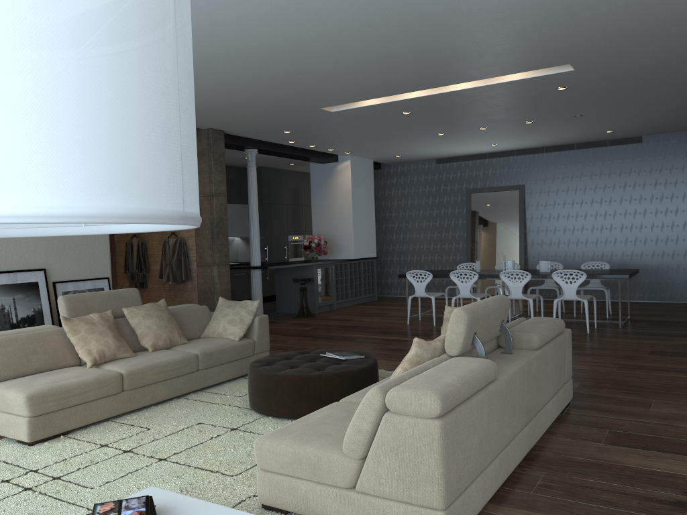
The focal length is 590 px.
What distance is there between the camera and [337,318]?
32.8ft

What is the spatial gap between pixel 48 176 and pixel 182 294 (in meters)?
8.81

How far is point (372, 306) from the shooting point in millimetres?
11705

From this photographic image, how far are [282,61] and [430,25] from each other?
1.48m

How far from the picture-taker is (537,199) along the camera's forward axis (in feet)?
38.4

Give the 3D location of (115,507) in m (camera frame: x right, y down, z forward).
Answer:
(-0.94, 1.03, 2.45)

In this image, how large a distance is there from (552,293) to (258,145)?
20.7 feet

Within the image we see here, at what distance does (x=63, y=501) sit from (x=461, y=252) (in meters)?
10.4

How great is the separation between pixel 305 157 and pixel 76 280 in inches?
217

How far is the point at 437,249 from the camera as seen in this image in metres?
12.9

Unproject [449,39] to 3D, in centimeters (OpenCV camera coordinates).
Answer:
(90, -185, 505)

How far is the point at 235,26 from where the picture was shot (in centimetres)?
457

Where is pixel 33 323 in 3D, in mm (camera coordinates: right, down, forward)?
(-3207, 683, 6149)

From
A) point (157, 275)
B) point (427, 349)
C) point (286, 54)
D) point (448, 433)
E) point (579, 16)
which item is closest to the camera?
point (448, 433)

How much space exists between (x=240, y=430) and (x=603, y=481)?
7.67ft

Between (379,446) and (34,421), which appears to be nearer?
(379,446)

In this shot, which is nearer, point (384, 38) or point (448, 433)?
point (448, 433)

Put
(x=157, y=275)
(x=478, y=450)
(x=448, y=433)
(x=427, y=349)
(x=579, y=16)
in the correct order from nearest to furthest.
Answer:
1. (x=448, y=433)
2. (x=478, y=450)
3. (x=427, y=349)
4. (x=579, y=16)
5. (x=157, y=275)

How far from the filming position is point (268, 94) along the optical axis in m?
6.73

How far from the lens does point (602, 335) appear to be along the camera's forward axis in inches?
295

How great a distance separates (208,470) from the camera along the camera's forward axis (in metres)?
3.45

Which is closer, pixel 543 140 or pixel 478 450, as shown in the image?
pixel 478 450

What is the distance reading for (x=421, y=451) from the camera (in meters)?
2.43
